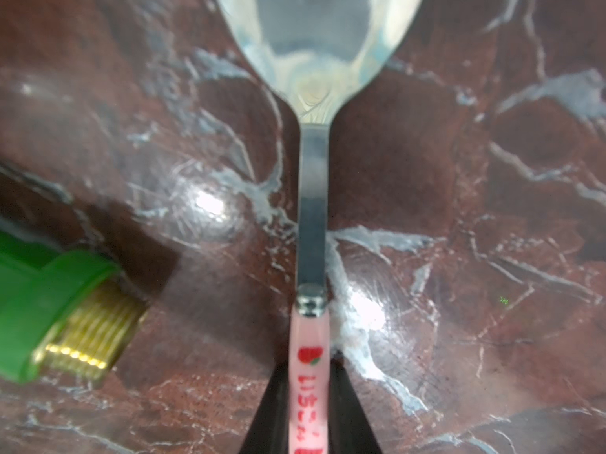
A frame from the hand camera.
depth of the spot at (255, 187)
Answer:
Approximately 6.4 cm.
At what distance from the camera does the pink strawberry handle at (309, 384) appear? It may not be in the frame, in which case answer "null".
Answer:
Approximately 7.7 cm.
